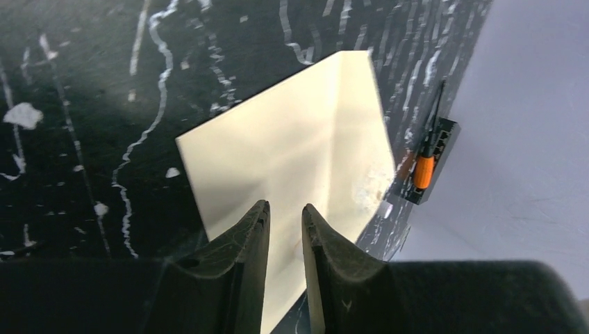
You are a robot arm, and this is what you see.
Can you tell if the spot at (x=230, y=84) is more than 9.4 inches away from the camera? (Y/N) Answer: N
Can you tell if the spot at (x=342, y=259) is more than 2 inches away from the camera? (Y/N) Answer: Y
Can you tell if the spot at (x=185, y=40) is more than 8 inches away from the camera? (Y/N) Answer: N
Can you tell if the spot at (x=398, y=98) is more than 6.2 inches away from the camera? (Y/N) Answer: Y
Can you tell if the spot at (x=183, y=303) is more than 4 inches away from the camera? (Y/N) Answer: N
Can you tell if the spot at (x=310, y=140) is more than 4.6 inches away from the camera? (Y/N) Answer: Y
